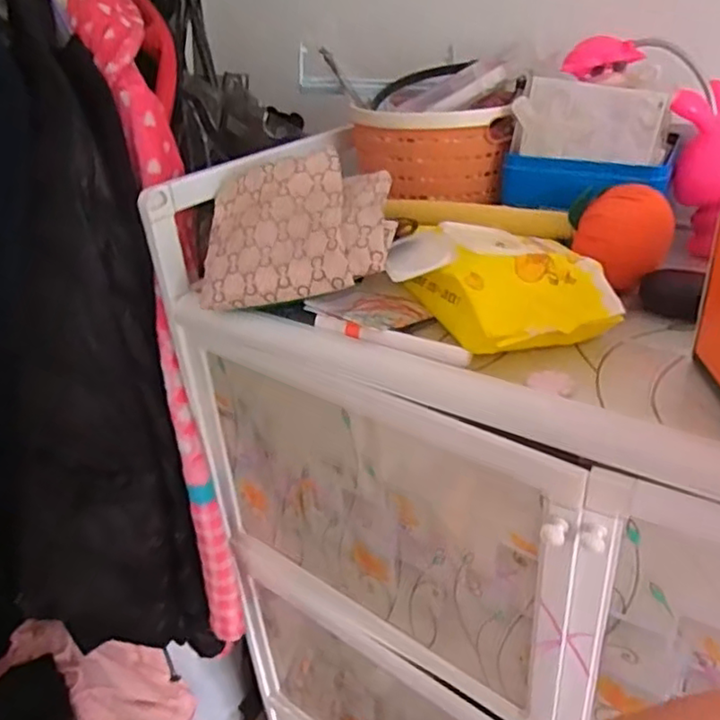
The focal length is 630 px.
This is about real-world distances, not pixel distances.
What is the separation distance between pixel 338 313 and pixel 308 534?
0.227 metres

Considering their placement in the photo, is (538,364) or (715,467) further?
(538,364)

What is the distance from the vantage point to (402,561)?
0.503 m

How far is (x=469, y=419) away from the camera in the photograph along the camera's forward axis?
41.1 cm

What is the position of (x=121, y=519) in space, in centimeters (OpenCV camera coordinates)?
(-23.8, 16.0, 63.2)

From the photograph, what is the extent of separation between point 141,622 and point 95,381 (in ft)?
0.888

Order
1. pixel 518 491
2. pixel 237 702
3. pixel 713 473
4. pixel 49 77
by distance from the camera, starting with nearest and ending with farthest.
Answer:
pixel 713 473 → pixel 518 491 → pixel 49 77 → pixel 237 702

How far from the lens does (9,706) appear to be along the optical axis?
0.821 m

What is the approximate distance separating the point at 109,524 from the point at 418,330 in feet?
1.249

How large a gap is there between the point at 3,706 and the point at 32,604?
0.259 metres

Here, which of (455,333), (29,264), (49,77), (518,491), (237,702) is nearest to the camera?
(518,491)

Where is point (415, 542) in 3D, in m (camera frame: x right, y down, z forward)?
(0.042, 0.139, 0.484)

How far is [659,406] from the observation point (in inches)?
14.80

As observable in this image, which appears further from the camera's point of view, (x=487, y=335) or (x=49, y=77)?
(x=49, y=77)

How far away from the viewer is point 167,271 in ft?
1.737

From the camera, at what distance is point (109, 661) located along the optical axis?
91.1cm

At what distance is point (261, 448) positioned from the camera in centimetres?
57.7

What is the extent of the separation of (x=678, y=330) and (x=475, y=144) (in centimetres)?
24.5

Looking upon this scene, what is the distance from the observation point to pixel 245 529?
0.652 meters

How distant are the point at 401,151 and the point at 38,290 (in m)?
0.382

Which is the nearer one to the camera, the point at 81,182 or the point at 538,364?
the point at 538,364

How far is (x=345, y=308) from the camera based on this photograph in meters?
0.477

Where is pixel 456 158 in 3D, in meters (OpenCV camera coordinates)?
(0.088, -0.183, 0.576)
